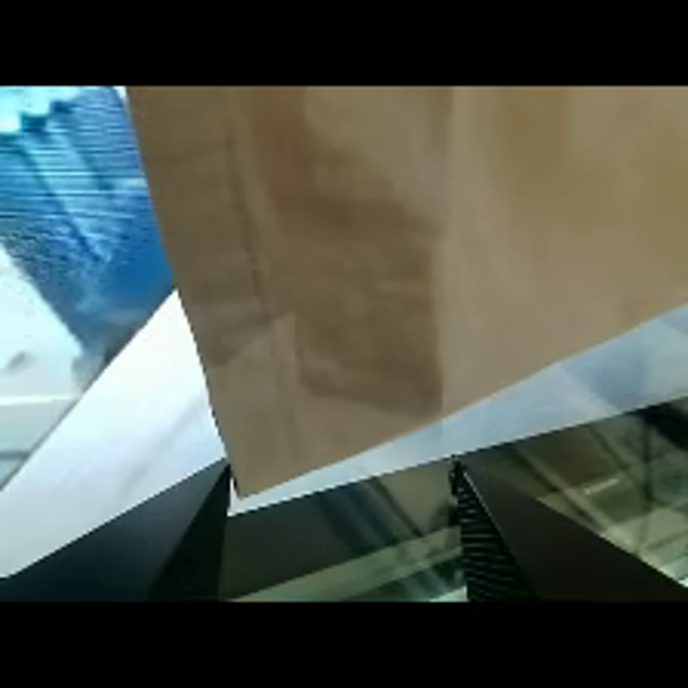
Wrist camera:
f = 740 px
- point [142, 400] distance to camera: 17.3cm
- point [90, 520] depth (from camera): 18.2cm
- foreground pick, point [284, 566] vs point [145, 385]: point [145, 385]
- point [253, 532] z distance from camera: 21.0cm
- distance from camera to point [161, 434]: 18.0cm
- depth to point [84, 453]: 17.4cm
